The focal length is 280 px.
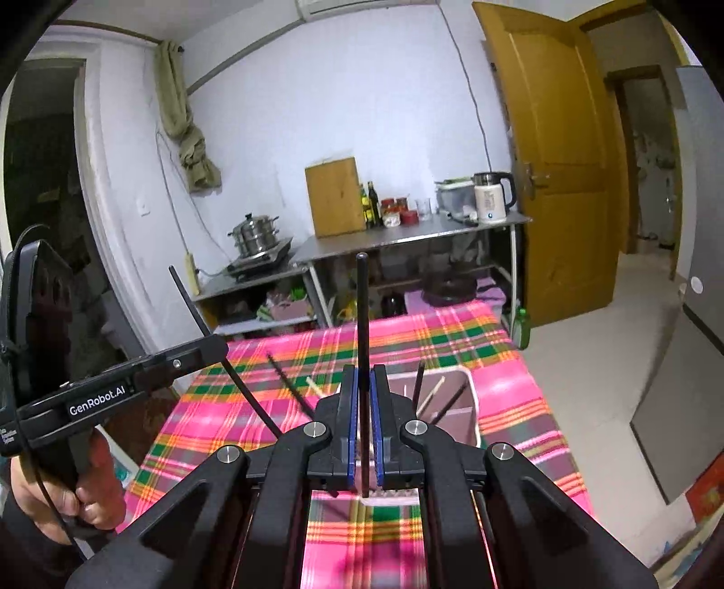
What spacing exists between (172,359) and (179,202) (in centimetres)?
165.5

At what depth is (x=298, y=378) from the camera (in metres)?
0.559

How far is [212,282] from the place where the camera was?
4.922 feet

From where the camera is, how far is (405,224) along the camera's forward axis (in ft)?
4.921

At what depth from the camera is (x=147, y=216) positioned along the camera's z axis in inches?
42.31

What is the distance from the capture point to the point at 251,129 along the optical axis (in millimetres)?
1402

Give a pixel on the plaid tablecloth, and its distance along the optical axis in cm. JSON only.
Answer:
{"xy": [507, 408], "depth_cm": 36.3}

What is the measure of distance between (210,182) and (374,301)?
4.386 feet

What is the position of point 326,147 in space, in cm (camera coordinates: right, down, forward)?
(-20.6, -93.7, 146.1)

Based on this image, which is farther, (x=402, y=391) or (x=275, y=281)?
(x=275, y=281)

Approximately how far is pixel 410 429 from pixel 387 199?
1622mm

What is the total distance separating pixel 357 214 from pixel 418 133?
0.624 metres

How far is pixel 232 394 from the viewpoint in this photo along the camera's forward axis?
54.9 cm

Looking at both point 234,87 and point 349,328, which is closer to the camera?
point 349,328

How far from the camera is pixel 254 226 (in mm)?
1377

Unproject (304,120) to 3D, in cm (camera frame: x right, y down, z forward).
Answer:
(-33.5, -110.2, 138.5)

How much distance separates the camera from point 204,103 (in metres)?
1.274
